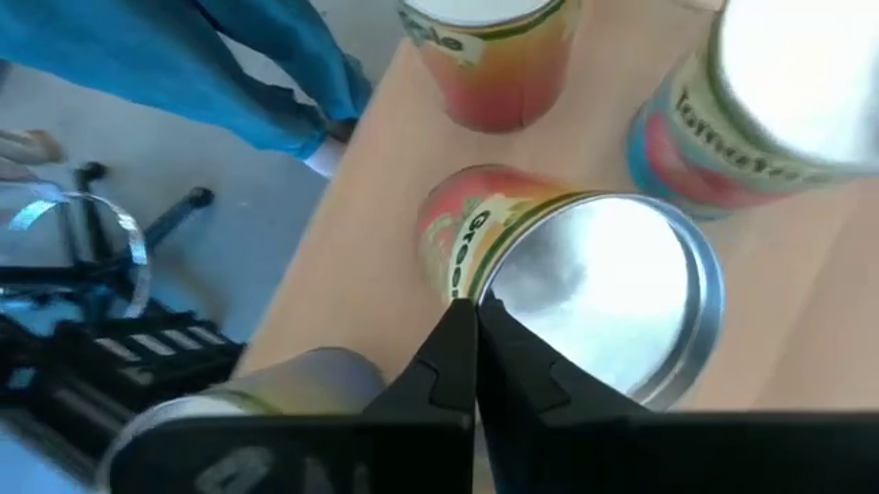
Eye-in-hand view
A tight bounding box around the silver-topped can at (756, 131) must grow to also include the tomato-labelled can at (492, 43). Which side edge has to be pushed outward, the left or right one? Left.
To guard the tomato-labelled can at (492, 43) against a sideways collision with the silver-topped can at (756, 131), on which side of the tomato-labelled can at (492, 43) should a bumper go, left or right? Right.
